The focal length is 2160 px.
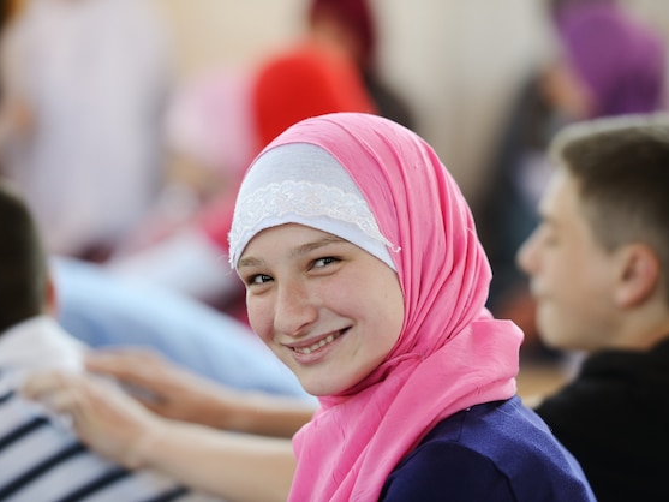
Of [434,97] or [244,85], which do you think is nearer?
[244,85]

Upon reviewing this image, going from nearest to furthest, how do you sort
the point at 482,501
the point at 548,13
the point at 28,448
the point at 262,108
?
the point at 482,501 → the point at 28,448 → the point at 262,108 → the point at 548,13

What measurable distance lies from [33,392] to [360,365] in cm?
75

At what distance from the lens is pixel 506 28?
10072 millimetres

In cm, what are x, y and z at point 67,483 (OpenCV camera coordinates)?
(-34, 29, 273)

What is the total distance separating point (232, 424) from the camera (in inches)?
129

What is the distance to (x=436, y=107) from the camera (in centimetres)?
1024

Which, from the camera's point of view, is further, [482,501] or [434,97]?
[434,97]

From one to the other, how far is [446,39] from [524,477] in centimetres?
826

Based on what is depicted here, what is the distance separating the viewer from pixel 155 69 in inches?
370

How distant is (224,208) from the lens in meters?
6.20

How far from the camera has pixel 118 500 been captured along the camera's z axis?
2.74 metres

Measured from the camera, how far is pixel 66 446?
2.79 metres

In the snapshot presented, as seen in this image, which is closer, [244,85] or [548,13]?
[244,85]

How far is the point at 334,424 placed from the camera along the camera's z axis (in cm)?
228

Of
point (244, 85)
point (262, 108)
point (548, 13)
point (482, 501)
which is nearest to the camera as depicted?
point (482, 501)

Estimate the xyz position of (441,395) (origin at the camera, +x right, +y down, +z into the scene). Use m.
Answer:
(0.10, 0.14, 2.11)

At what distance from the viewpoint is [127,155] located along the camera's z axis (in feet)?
30.5

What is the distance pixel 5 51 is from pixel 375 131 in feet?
24.4

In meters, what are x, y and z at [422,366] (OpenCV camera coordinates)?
(0.09, 0.12, 2.17)

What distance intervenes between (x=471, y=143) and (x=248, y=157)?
331cm

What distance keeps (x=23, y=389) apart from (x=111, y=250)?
6437mm

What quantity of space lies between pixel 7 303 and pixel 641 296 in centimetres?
91
